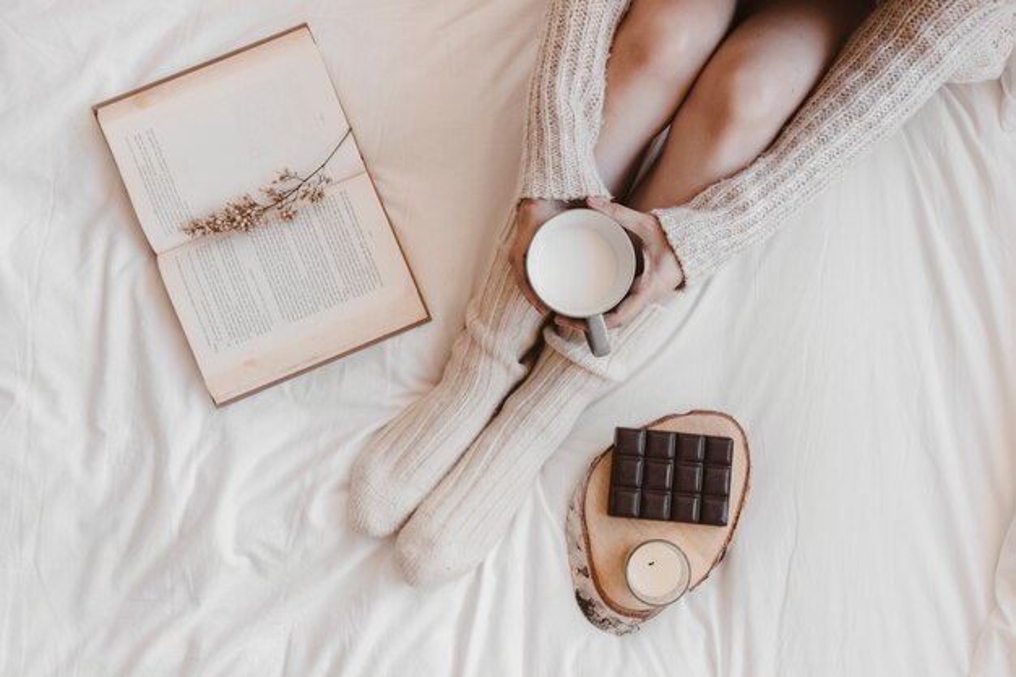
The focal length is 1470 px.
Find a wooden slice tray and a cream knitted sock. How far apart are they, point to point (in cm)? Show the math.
Wooden slice tray: pixel (625, 534), depth ≈ 120.9 cm
Cream knitted sock: pixel (447, 406), depth ≈ 125.2 cm
Offset in the image plane ≈ 18.2 cm
Depth offset = 125.2 − 120.9 = 4.3 cm
Total distance = √(offset in the image plane² + depth offset²) = √(18.2² + 4.3²) = 18.7 cm
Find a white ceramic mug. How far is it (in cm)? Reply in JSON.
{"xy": [583, 268], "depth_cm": 113.4}
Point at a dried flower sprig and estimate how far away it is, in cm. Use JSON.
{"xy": [273, 198], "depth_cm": 127.6}
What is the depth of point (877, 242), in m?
1.27
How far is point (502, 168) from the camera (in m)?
1.29
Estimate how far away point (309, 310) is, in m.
1.27
